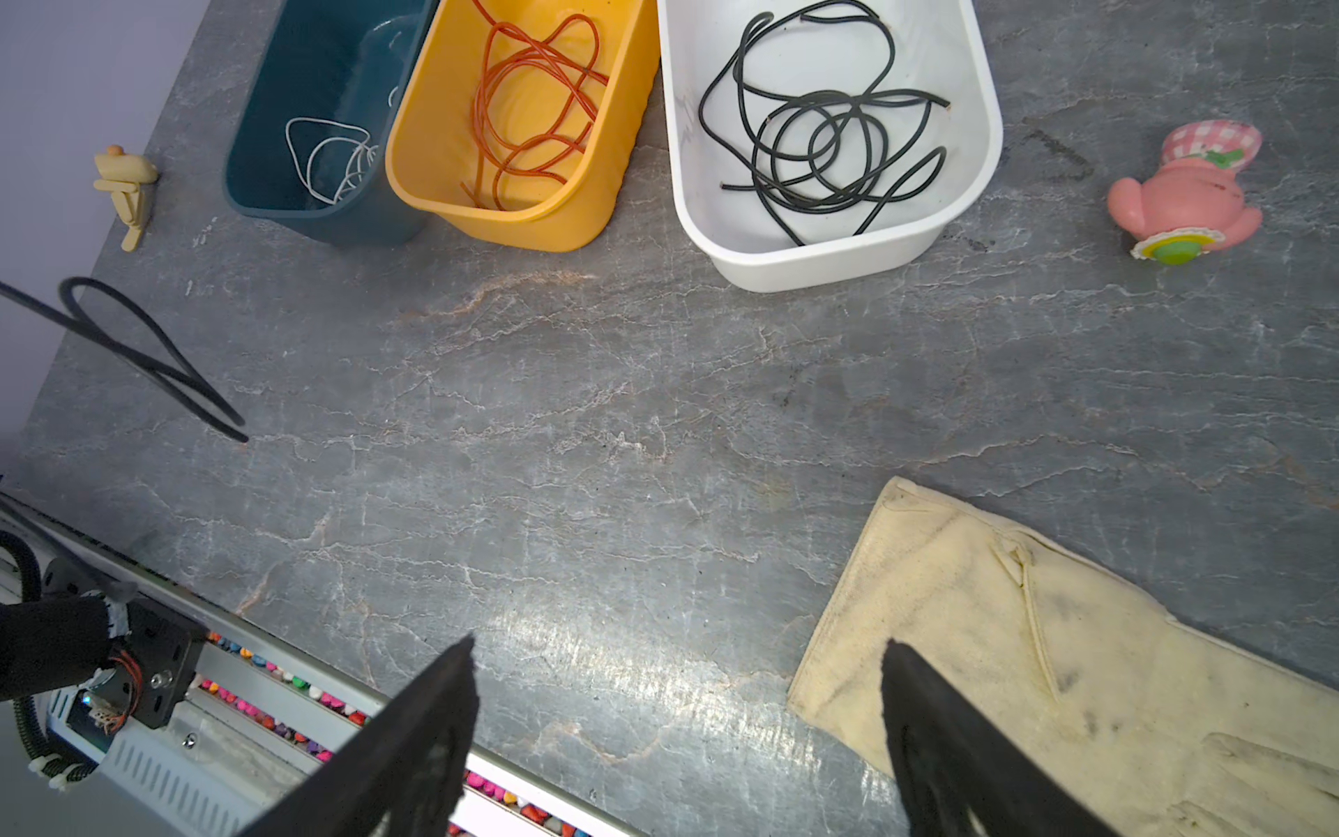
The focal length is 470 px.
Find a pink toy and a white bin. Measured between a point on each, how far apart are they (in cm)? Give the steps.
Pink toy: at (1188, 213), depth ≈ 22.6 cm
White bin: at (806, 59), depth ≈ 32.9 cm
Offset in the image plane ≈ 21.0 cm
Depth offset = 32.9 - 22.6 = 10.3 cm
Straight-line distance = √(offset in the image plane² + depth offset²) = √(21.0² + 10.3²) = 23.4 cm
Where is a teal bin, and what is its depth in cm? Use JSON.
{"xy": [341, 54], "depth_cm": 43.9}
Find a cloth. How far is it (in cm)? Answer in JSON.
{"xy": [1178, 734], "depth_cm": 20.7}
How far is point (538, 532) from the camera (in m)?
0.314
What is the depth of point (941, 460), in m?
0.261
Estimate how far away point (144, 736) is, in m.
0.361
